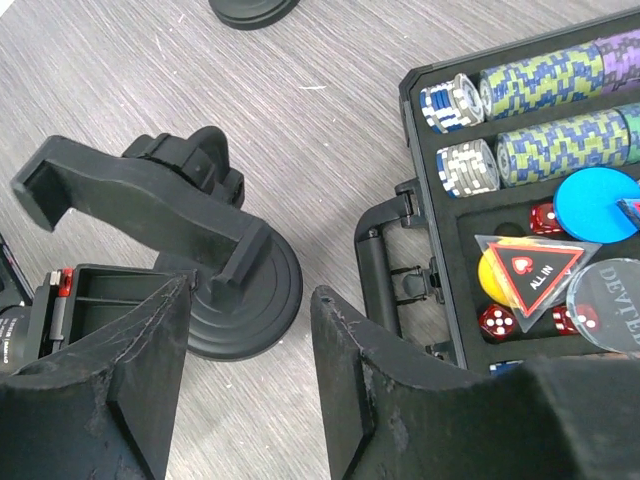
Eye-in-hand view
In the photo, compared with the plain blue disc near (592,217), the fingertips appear lower.
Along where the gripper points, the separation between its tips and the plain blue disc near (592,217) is 10.4 centimetres.
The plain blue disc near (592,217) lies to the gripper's right.
